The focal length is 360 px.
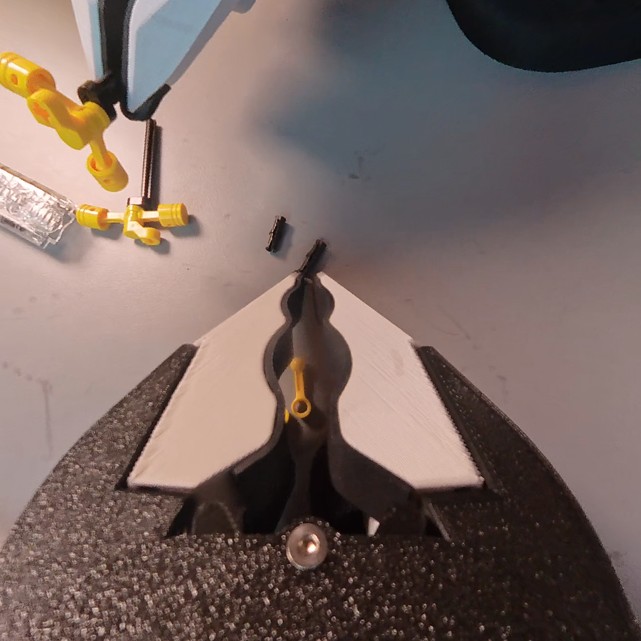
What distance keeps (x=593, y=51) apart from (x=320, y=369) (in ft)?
0.633

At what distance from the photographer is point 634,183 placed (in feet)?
0.536

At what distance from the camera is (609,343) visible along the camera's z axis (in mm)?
148

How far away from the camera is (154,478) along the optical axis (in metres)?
0.065

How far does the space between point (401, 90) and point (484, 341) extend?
0.126m

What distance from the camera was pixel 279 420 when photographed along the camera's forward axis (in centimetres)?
7.6

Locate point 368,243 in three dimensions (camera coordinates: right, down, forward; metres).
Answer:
(0.021, -0.034, 0.159)

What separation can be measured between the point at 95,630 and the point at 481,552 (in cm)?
5.3

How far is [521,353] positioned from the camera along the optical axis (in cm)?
14.7

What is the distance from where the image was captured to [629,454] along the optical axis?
13.8 cm

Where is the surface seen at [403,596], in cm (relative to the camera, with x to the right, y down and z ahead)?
(1.1, 3.6, 4.8)

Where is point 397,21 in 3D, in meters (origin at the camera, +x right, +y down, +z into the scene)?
(0.039, -0.153, 0.185)

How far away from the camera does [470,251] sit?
0.516 ft

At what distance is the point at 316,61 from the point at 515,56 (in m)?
0.095

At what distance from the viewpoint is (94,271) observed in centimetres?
15.6

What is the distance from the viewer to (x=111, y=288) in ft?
0.508

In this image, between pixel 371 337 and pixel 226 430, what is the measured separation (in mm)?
46
